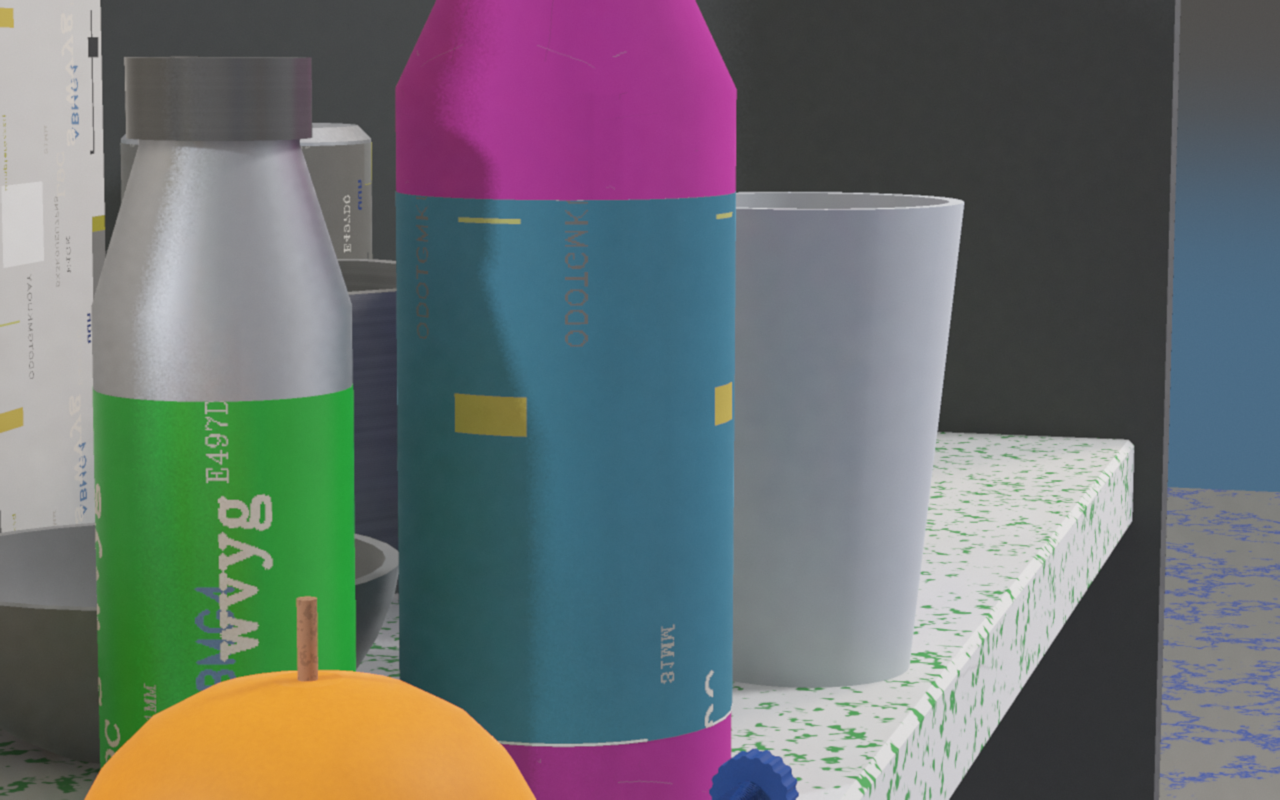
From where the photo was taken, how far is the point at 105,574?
1.506 ft

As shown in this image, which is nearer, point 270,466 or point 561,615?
point 270,466

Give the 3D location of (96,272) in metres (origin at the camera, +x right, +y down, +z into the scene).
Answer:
(-0.124, -0.029, 0.647)

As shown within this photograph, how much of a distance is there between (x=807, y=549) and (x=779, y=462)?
0.77 inches

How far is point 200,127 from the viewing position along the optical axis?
446 millimetres

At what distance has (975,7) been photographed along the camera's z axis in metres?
0.971

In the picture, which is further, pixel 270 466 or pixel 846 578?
pixel 846 578

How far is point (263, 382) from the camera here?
44.7cm

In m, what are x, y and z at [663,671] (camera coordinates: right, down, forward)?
(0.004, 0.047, 0.492)

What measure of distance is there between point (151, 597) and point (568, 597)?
0.073 metres

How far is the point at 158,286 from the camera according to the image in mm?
446

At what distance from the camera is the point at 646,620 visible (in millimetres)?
489

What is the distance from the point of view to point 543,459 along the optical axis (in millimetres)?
481

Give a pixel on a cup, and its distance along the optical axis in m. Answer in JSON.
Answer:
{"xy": [835, 428], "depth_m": 0.587}

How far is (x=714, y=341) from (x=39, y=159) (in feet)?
0.629

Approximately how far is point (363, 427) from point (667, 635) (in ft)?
0.693

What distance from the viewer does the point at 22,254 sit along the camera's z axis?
1.992 feet

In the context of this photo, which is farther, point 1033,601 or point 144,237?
point 1033,601
